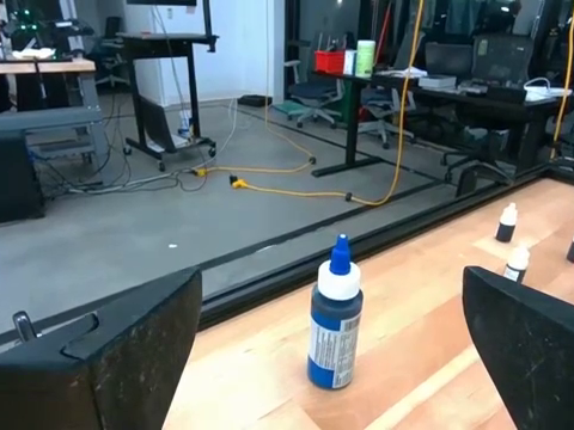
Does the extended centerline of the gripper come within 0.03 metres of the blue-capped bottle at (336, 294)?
no

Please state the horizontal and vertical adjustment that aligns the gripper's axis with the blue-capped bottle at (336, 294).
0.5 inches right, then 2.9 inches down.

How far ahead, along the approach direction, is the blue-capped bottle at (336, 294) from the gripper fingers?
4.6 inches forward.

